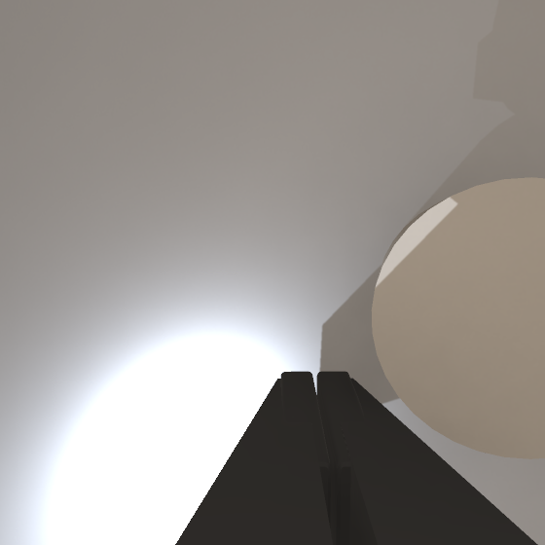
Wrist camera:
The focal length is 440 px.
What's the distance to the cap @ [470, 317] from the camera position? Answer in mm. 82 mm
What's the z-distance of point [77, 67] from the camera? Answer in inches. 5.2 in
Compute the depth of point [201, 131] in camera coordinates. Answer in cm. 12.3 cm
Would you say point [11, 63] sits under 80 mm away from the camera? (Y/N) N
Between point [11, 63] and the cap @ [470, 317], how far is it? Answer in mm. 150 mm
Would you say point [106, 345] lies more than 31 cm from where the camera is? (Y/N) N
